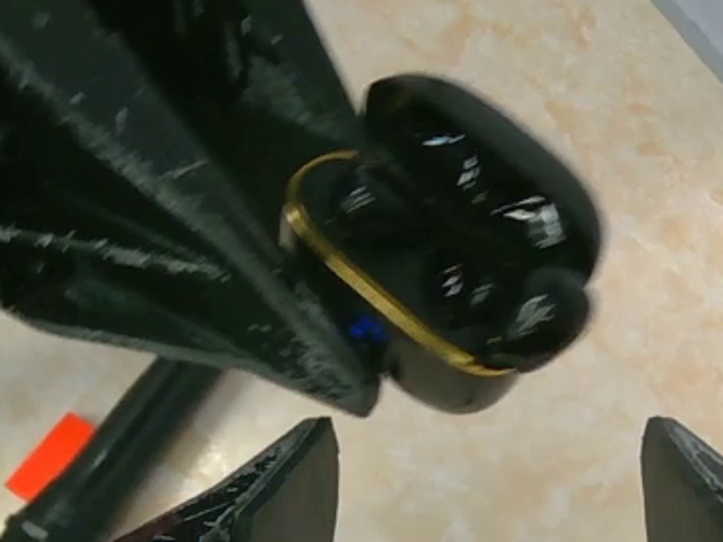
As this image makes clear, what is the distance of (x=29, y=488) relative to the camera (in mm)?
492

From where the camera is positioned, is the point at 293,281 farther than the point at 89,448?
No

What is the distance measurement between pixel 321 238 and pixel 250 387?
38.9cm

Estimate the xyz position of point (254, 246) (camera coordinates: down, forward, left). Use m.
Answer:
(-0.004, 0.159, 0.018)

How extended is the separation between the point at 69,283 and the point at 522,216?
0.094m

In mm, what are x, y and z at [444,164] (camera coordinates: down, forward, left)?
(-19, 154, -15)

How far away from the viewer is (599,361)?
528 millimetres

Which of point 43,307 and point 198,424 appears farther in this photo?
point 198,424

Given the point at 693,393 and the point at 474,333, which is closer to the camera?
the point at 474,333

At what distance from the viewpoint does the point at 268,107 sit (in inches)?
7.18

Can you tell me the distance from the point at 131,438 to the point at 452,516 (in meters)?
0.176

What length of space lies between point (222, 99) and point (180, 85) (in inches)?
0.45

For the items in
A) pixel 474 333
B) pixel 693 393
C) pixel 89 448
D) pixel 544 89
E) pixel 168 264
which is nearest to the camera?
pixel 474 333

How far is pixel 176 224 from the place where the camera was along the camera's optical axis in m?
0.162

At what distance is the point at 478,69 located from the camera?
0.659 m

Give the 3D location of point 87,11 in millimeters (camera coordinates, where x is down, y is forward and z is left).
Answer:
(-41, 150, 42)

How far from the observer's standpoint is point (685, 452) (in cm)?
11.4

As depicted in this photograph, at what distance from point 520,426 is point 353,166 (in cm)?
38.2

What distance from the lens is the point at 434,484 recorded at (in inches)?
19.41

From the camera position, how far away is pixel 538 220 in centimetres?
14.7

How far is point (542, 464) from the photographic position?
19.51 inches

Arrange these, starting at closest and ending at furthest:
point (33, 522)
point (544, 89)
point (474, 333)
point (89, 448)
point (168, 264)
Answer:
1. point (474, 333)
2. point (168, 264)
3. point (33, 522)
4. point (89, 448)
5. point (544, 89)

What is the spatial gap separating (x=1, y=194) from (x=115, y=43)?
4.2 cm
